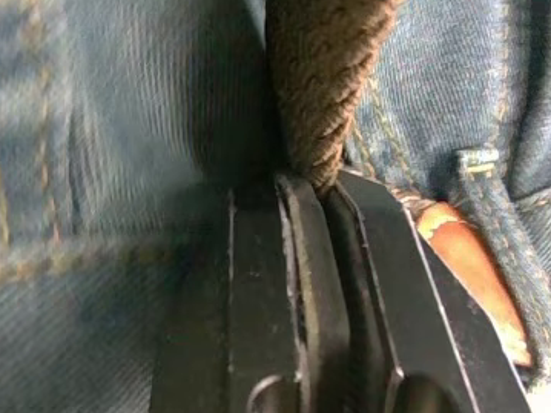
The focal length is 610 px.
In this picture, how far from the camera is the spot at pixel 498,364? Approximately 62 mm.
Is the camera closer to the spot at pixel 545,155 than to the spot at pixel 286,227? No.
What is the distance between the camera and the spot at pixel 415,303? Approximately 64 mm.
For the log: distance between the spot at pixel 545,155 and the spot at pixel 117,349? Approximately 99 mm.
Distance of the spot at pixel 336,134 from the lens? Approximately 78 mm.
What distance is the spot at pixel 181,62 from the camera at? Approximately 89 mm.
